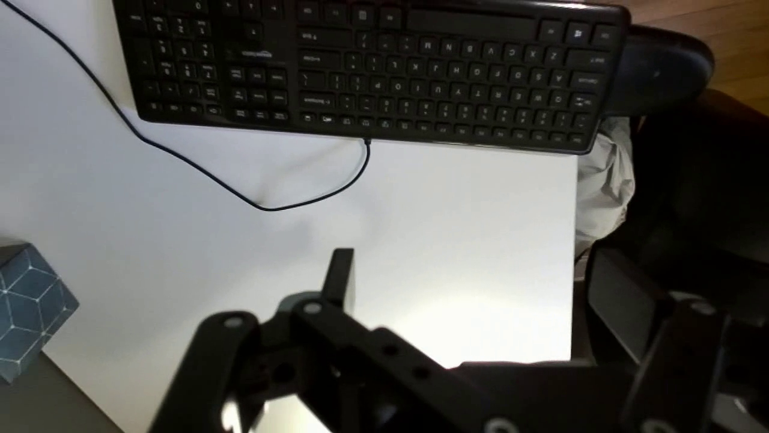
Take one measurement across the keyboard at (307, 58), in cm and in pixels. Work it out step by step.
Real size ≈ 44.9 cm
Edge pixels: (121, 45), (612, 81)
Size in pixels = √((612 − 121)² + (81 − 45)²) = 492 px
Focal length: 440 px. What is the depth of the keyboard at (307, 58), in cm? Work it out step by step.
Distance = focal length × real size / size in pixels = 440 × 44.9 / 492 = 40.2 cm
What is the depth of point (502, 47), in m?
0.395
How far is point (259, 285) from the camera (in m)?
0.594
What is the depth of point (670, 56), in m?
0.467
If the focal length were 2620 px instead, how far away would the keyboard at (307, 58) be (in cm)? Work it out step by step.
Distance = focal length × real size / size in pixels = 2620 × 44.9 / 492 = 239.1 cm
